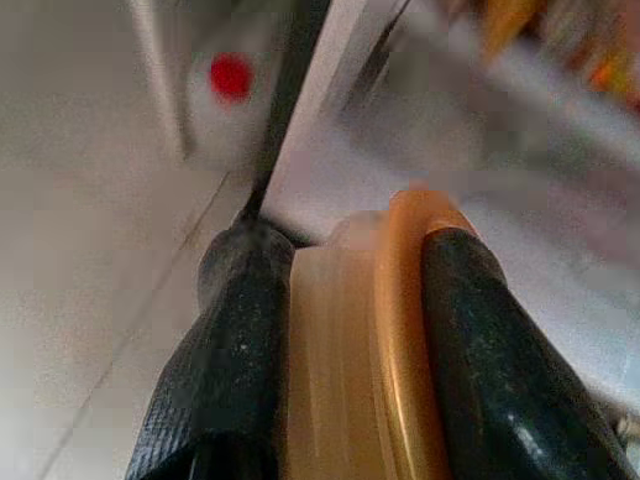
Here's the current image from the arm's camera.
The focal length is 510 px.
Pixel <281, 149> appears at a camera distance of 0.454 metres.
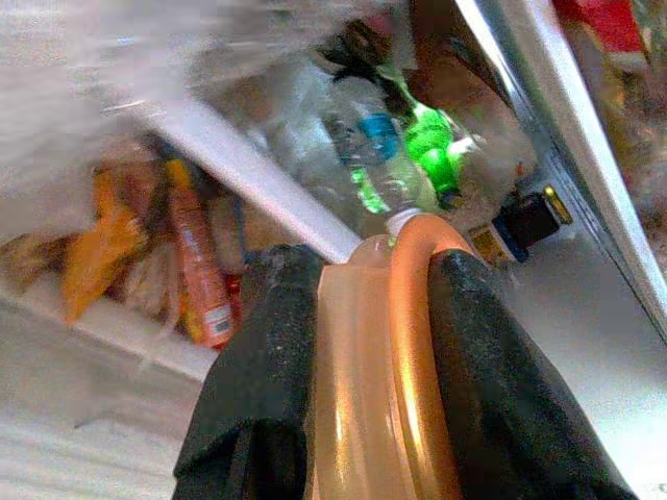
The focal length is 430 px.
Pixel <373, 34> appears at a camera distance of 0.420 metres.
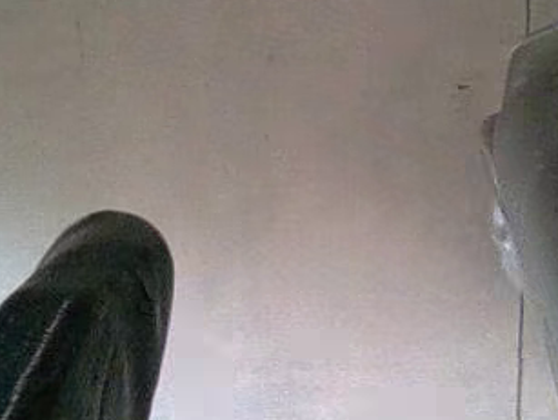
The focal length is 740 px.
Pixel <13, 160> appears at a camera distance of 0.581 metres.
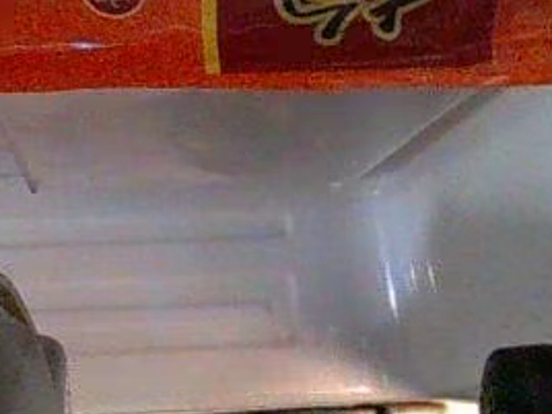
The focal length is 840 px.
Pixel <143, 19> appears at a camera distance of 0.123 metres.
